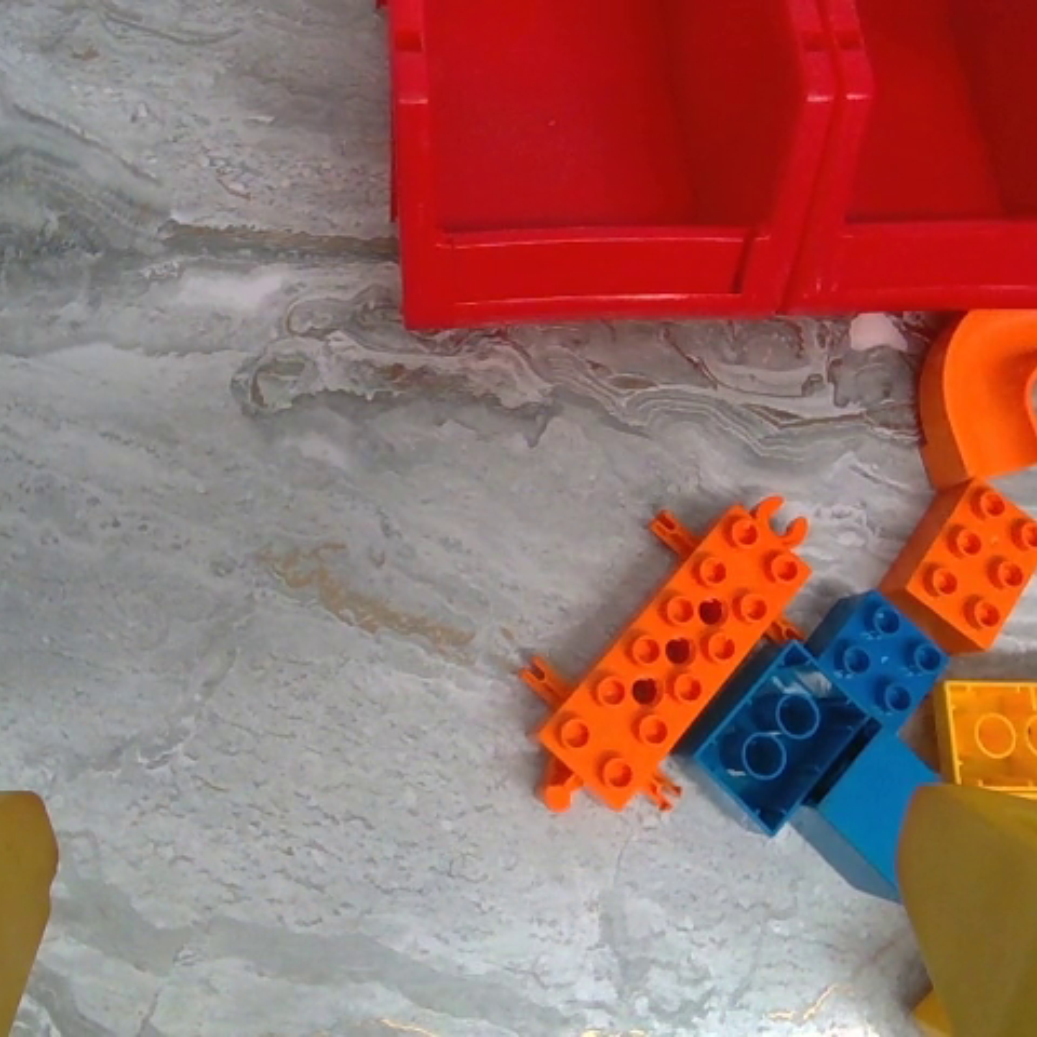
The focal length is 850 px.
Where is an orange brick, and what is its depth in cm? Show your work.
Position in the image: (964, 567)
Opposite edges: (924, 632), (1009, 501)
Size in pixels = sqrt((1009 - 924)^2 + (632 - 501)^2) = 156 px
Real size: about 5.0 cm
Distance = focal length * real size / size in pixels = 850 * 5.0 / 156 = 27.2 cm
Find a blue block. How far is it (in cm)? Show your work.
Position in the image: (878, 657)
Opposite edges: (844, 693), (907, 619)
Size in pixels = sqrt((907 - 844)^2 + (693 - 619)^2) = 97 px
Real size: about 3.0 cm
Distance = focal length * real size / size in pixels = 850 * 3.0 / 97 = 26.3 cm
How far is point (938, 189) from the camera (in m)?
0.319
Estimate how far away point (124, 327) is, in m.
0.276
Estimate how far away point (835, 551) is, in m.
0.282
